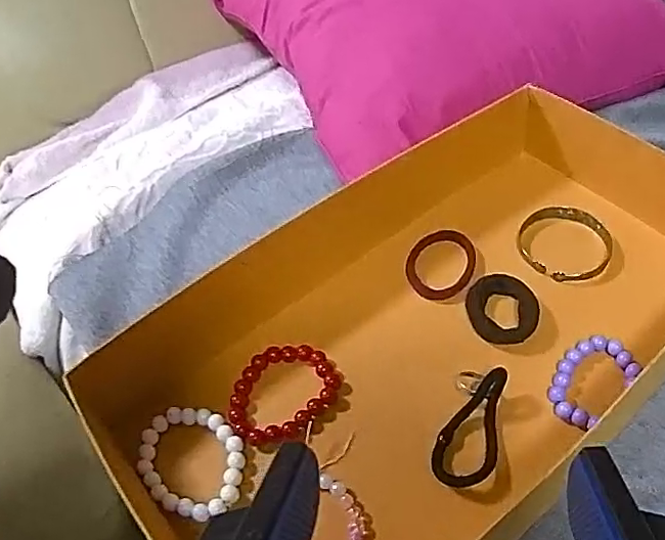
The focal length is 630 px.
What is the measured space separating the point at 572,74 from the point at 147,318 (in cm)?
36.3

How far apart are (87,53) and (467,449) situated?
519 mm

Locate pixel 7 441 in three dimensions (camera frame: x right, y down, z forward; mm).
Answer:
(-216, 107, 363)

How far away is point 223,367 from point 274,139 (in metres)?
0.215

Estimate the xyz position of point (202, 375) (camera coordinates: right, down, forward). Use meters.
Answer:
(-0.076, 0.060, 0.353)

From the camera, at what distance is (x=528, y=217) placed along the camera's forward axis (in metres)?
0.403

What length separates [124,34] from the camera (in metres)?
0.588

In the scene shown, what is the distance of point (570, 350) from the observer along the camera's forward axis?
32.7 centimetres

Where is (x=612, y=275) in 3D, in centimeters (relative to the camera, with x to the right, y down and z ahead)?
(17.4, 0.3, 36.8)

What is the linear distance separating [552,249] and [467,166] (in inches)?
3.40

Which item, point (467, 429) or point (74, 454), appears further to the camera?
point (74, 454)

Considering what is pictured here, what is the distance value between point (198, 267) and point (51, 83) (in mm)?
301

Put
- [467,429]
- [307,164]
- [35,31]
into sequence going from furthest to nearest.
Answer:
[35,31] → [307,164] → [467,429]

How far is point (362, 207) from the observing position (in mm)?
381

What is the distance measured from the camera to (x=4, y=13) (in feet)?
1.787

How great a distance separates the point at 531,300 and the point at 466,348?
0.157 feet

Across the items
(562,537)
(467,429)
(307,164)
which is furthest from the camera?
(307,164)

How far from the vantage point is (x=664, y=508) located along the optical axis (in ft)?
0.863

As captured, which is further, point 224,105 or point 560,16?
point 224,105

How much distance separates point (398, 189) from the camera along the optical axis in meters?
0.395

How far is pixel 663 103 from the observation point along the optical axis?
19.67 inches

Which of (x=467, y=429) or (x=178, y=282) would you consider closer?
(x=467, y=429)

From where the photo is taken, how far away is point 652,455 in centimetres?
28.8
